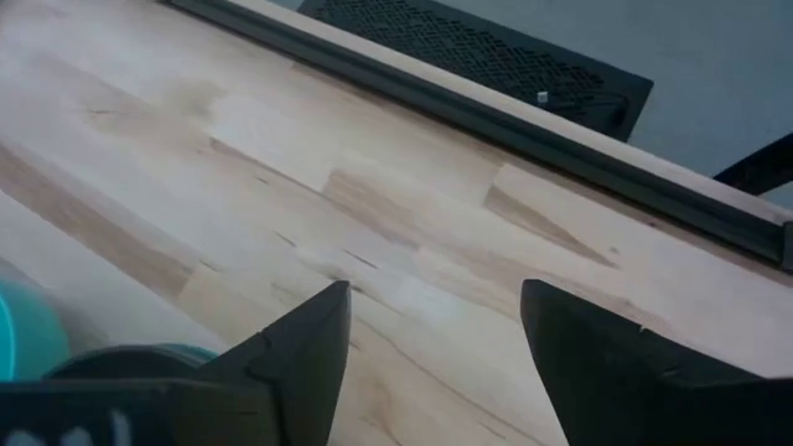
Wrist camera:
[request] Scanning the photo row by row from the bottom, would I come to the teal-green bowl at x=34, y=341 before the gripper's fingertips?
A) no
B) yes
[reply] B)
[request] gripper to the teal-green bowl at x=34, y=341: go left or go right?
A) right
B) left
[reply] B)
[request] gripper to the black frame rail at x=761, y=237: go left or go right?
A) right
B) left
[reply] A)
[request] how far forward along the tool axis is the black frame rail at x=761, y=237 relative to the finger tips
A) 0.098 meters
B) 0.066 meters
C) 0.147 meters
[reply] C)
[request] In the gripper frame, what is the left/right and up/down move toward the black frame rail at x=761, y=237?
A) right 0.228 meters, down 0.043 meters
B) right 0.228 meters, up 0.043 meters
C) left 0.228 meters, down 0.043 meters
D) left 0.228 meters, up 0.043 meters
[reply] A)
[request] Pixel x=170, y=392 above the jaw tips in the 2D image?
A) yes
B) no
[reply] B)
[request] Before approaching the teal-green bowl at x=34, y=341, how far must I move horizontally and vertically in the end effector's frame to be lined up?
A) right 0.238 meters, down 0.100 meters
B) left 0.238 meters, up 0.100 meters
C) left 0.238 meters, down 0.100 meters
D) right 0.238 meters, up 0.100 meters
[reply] C)
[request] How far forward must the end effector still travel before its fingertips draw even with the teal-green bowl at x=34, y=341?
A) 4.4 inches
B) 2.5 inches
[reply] A)
